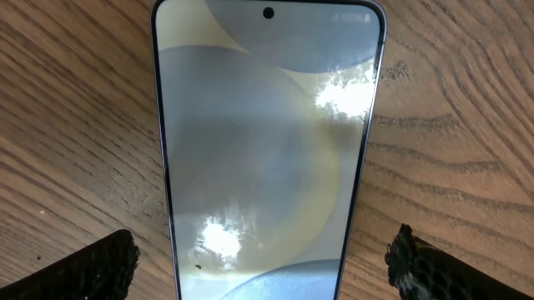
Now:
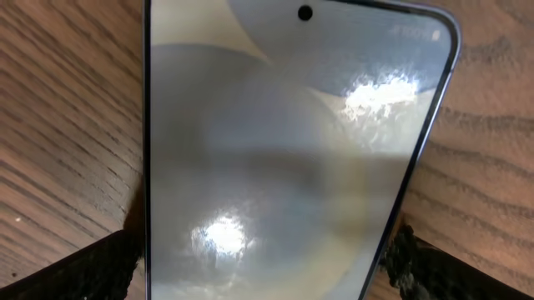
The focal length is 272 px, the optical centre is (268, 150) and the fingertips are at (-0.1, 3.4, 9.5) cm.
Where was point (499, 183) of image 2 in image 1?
[414, 168]
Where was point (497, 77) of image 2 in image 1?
[401, 88]
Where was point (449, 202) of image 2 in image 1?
[379, 184]
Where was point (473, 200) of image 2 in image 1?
[397, 182]
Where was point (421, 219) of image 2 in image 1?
[359, 199]
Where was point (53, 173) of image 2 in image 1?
[70, 174]
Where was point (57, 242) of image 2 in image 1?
[74, 229]
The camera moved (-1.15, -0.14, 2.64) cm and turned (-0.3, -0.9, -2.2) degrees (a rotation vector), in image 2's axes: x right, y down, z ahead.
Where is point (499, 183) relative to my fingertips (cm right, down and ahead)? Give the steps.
Same point in image 1: (414, 168)
Lens distortion: small
With the camera's turn undone = (414, 168) rotated by (0.3, 0.9, 2.2) degrees = (419, 172)
Disparity in x = 419 - 499 = -80 px
Pixels from centre = 419 - 268 = 151 px
Depth = (focal length × move right - pixels from centre × move ahead) / disparity = (272 × (-1.15) - 151 × 2.64) / (-80) = (-312.8 - 398.64) / (-80) = -711.44 / (-80) = 8.9 cm
Right of the camera = (x - centre x) × depth / focal length = (499 - 268) × 8.9 / 272 = 7.6 cm
Down from the camera = (y - centre y) × depth / focal length = (183 - 150) × 8.9 / 272 = 1.1 cm
Offset = (right, down, depth) - fingertips = (7.6, 1.1, 8.9) - (-0.1, 3.4, 9.5) = (7.7, -2.3, -0.6) cm
Between the fingers? no
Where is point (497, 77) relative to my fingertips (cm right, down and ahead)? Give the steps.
Same point in image 1: (401, 88)
Lens distortion: small
With the camera's turn undone = (401, 88) rotated by (0.3, 0.9, 2.2) degrees = (409, 91)
Disparity in x = 409 - 497 = -88 px
Pixels from centre = 409 - 268 = 141 px
Depth = (focal length × move right - pixels from centre × move ahead) / disparity = (272 × (-1.15) - 141 × 2.64) / (-88) = (-312.8 - 372.24) / (-88) = -685.04 / (-88) = 7.8 cm
Right of the camera ≈ 6.7 cm
Down from the camera ≈ -2.1 cm
Offset = (right, down, depth) - fingertips = (6.7, -2.1, 7.8) - (-0.1, 3.4, 9.5) = (6.8, -5.5, -1.7) cm
Between the fingers? no
